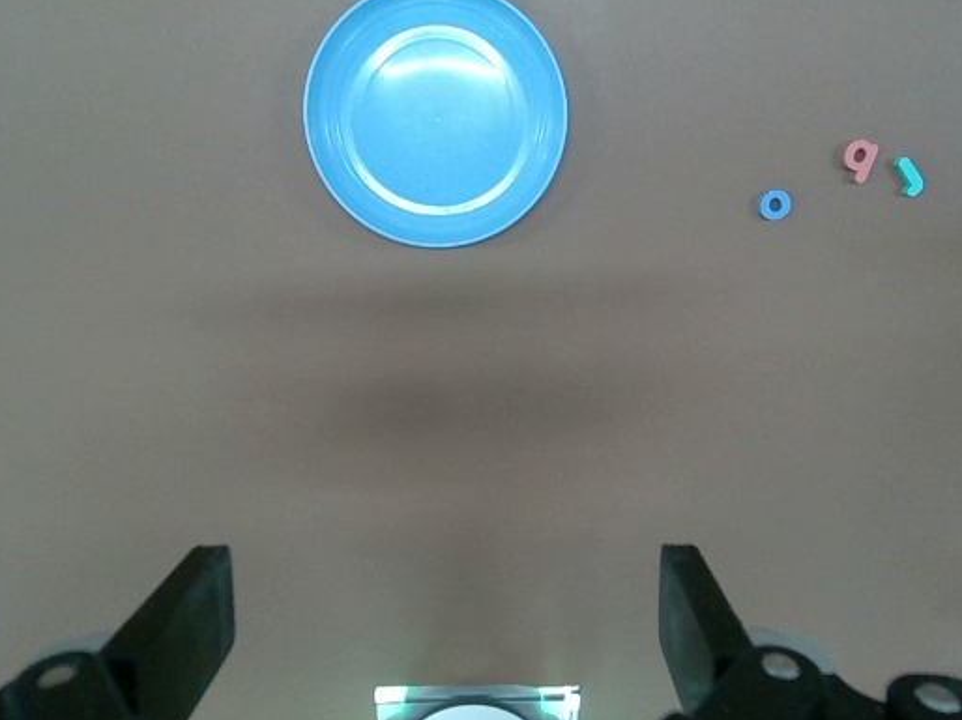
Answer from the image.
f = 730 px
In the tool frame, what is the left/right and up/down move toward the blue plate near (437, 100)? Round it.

In the gripper's own frame, pointing the fingers straight at the blue plate near (437, 100) calls for a shift of 3 centimetres to the left and 17 centimetres up.

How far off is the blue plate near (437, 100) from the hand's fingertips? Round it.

From the fingertips, the distance to the blue plate near (437, 100) comes to 45 centimetres.

